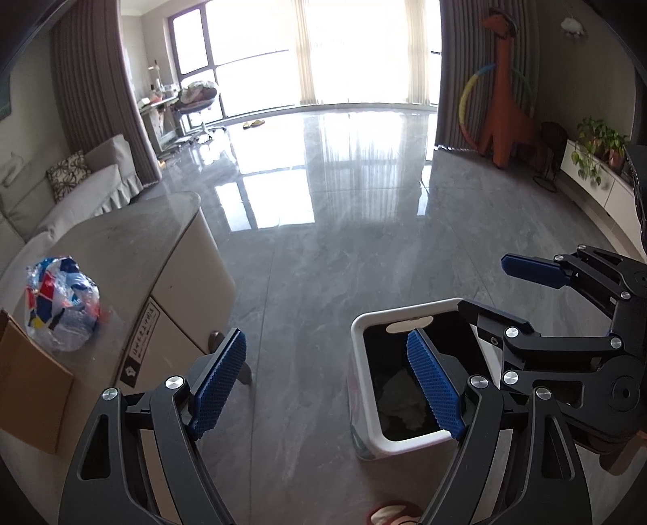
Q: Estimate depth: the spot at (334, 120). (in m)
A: It's 2.353 m away.
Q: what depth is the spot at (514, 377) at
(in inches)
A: I'd say 2.9 in.
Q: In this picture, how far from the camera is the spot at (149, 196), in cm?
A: Approximately 154.8 cm.
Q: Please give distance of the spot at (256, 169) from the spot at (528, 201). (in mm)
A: That's roughly 1755 mm.
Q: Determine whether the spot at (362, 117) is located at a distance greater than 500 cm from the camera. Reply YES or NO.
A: NO
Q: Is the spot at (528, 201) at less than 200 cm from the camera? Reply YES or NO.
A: YES
